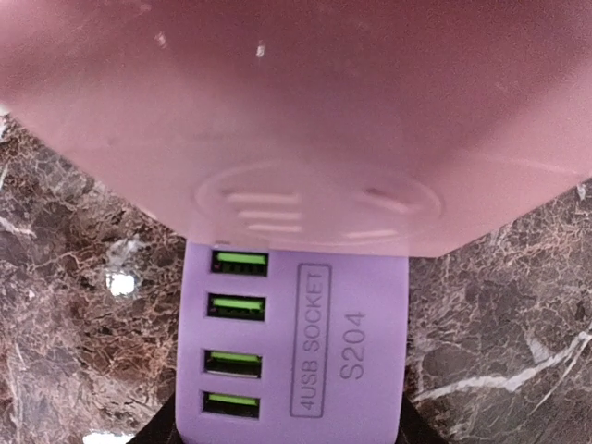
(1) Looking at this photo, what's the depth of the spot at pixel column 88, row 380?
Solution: Estimated at 10.0cm.
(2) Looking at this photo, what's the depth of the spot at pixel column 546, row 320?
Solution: Estimated at 9.6cm.
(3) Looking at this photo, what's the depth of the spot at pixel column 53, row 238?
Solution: Estimated at 11.1cm.
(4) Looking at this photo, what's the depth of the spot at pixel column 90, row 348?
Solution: Estimated at 10.2cm.
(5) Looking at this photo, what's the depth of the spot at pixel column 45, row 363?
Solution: Estimated at 10.2cm.
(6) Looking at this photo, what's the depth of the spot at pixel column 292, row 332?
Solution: Estimated at 7.4cm.
